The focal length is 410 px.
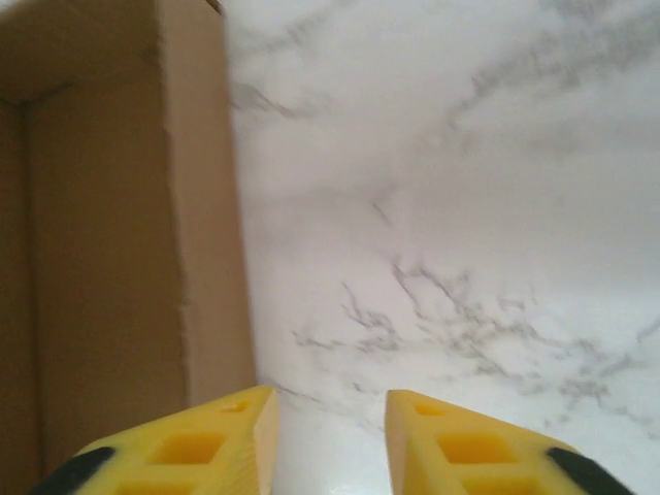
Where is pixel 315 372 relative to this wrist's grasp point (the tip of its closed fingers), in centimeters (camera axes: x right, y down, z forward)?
(-0.7, 1.8, 8.7)

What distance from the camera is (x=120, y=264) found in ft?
0.74

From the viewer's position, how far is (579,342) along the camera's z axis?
0.14 metres

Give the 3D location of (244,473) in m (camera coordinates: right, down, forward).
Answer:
(-0.013, 0.035, 0.063)

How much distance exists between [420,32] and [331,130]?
5.4cm

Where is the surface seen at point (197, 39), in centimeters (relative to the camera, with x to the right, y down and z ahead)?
(-5.7, -9.1, 17.4)

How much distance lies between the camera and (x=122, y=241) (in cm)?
22.4

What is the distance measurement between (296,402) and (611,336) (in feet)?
0.42

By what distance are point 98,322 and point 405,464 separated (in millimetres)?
215

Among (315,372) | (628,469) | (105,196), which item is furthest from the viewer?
(105,196)

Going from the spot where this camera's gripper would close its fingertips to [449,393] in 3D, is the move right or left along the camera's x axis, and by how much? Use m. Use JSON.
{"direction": "right", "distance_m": 0.046}

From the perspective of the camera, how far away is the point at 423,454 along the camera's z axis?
6.2 centimetres

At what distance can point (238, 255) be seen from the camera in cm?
19.2

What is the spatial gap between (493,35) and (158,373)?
0.22 m

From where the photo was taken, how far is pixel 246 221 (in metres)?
0.20

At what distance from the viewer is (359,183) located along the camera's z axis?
0.18 metres

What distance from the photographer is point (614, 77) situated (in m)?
0.14

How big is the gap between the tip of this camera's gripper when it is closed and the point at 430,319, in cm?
8.1

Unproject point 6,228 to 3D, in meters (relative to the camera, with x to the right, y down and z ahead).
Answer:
(-0.193, -0.013, 0.240)

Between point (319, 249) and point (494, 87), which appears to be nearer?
point (494, 87)

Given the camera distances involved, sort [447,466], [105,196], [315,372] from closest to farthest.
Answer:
[447,466], [315,372], [105,196]

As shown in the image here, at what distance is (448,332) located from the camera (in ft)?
0.53

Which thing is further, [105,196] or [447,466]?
[105,196]

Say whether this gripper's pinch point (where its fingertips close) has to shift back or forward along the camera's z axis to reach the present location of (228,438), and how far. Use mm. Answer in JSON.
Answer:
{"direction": "back", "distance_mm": 26}

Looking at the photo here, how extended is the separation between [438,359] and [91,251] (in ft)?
0.65

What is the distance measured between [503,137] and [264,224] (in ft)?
0.36
